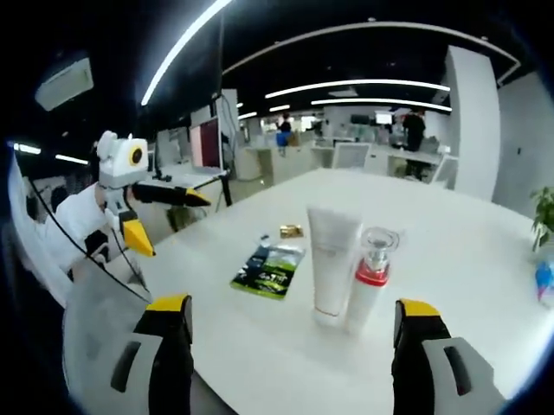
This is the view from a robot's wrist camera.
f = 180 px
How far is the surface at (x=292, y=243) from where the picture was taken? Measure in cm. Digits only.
47
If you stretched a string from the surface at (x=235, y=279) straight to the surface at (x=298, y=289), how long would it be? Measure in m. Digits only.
0.13
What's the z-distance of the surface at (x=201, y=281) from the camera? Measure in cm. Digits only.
35
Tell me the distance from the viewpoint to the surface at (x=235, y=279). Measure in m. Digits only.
0.35
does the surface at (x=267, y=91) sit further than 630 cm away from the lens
No.
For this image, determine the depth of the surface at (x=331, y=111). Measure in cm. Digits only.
445
